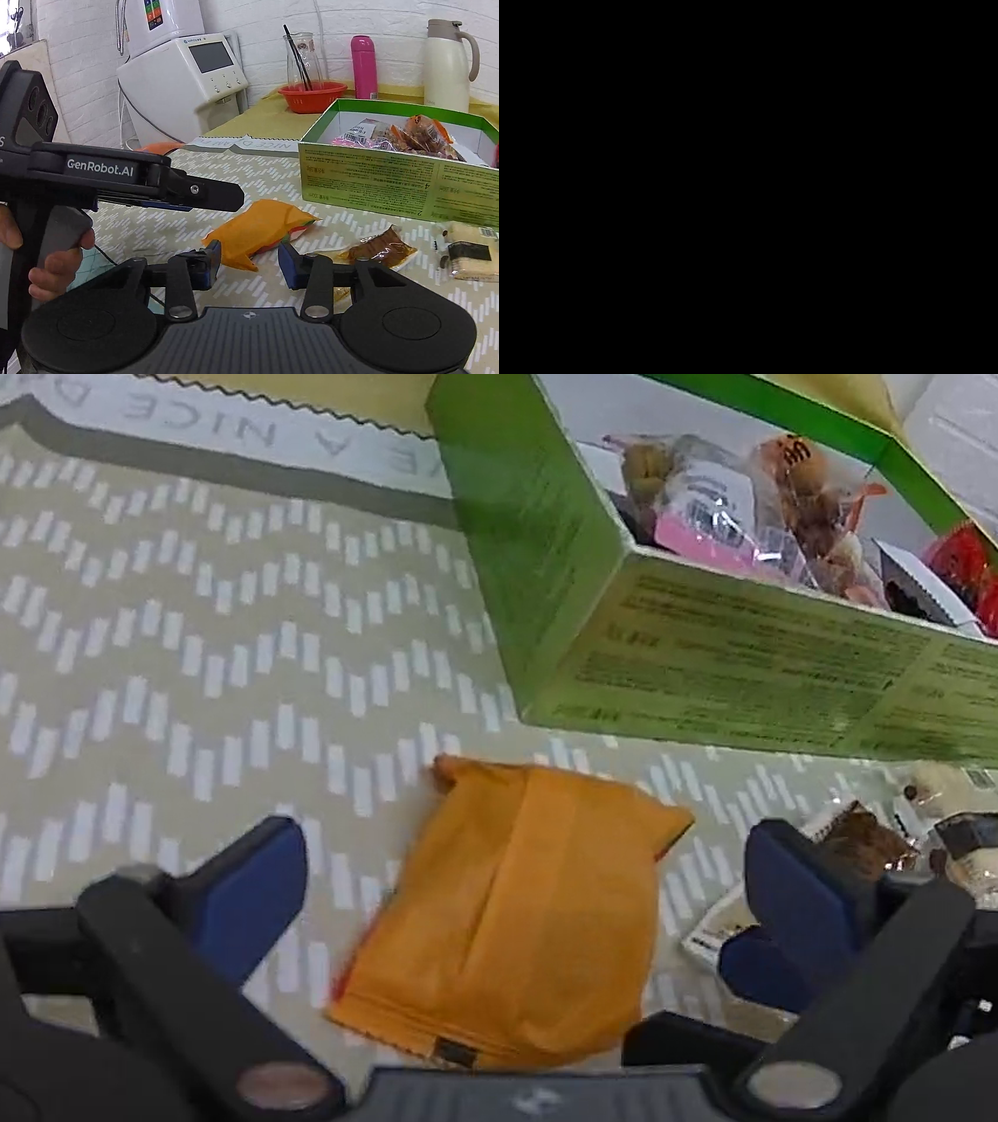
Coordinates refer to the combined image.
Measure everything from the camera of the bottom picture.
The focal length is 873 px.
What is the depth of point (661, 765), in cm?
28.5
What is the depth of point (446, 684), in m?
0.270
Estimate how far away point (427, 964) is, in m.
0.179
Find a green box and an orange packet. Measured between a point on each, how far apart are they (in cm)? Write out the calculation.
Green box: pixel (751, 651), depth ≈ 27.2 cm
Orange packet: pixel (517, 919), depth ≈ 18.7 cm
Offset across the image ≈ 9.2 cm
Depth offset = 27.2 - 18.7 = 8.5 cm
Total distance = √(offset across the image² + depth offset²) = √(9.2² + 8.5²) = 12.5 cm
